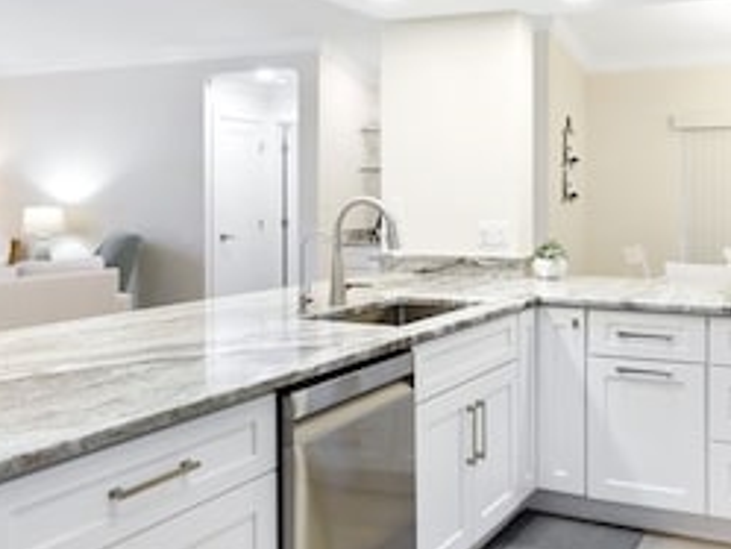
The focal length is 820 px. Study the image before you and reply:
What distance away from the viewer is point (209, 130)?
7364mm

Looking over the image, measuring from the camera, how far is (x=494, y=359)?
9.65 ft

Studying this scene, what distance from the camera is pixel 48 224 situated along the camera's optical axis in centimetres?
806

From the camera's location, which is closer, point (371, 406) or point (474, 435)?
point (371, 406)

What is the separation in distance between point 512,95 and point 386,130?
0.71 meters

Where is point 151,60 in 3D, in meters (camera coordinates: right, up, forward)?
(-1.92, 1.98, 7.61)

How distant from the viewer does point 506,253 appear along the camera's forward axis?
156 inches

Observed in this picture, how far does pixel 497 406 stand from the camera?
9.72 ft

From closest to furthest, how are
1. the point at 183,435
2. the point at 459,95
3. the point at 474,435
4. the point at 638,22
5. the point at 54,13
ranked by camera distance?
1. the point at 183,435
2. the point at 474,435
3. the point at 459,95
4. the point at 638,22
5. the point at 54,13

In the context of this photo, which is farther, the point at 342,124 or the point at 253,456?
the point at 342,124

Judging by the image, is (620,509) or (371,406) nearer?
(371,406)

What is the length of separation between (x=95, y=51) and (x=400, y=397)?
6.42 metres

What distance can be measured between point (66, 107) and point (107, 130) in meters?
0.57

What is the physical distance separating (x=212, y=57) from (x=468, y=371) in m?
5.37

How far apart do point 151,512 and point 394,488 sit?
836mm

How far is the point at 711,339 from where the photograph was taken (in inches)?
113

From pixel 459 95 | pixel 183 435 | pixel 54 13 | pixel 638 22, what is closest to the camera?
pixel 183 435

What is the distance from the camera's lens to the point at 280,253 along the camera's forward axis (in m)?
8.02

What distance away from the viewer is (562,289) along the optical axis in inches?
135

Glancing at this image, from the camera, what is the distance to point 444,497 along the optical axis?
8.55ft

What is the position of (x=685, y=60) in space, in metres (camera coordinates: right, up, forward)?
(2.54, 1.70, 6.11)

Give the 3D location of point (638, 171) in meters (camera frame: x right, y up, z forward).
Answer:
(2.24, 0.84, 6.42)

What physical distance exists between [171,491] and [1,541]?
0.34m
